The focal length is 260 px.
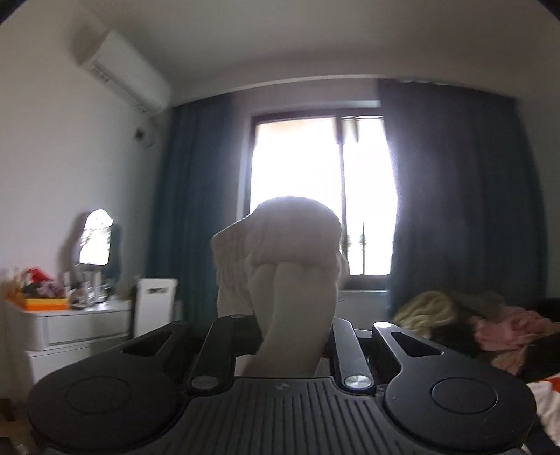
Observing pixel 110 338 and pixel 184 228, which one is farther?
pixel 184 228

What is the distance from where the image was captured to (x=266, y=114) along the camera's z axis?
83.32 inches

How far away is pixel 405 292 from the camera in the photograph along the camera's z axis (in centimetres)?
144.8

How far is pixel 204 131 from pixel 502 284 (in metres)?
2.598

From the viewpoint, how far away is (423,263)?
1.457 meters

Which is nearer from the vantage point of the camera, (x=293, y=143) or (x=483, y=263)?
(x=483, y=263)

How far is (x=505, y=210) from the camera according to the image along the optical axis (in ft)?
4.478

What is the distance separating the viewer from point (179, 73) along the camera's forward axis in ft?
5.729

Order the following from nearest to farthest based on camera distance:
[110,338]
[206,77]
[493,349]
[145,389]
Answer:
[145,389] → [493,349] → [110,338] → [206,77]

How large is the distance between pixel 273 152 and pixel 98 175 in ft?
4.510

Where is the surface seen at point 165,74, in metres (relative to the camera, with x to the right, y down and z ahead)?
(-1.021, -1.461, 1.727)

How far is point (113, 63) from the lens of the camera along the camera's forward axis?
1216 mm

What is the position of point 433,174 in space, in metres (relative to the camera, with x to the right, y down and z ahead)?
(1.009, -0.474, 1.513)

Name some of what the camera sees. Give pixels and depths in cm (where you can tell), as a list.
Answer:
- window (322,200)
- white dresser (77,329): 87.3 cm
- white chair (154,305): 124.0 cm
- white knit garment (291,266)

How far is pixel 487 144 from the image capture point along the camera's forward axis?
1.435 m

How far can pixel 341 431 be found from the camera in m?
0.044

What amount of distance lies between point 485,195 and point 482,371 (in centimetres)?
196.0

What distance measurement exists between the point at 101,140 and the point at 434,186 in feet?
7.516
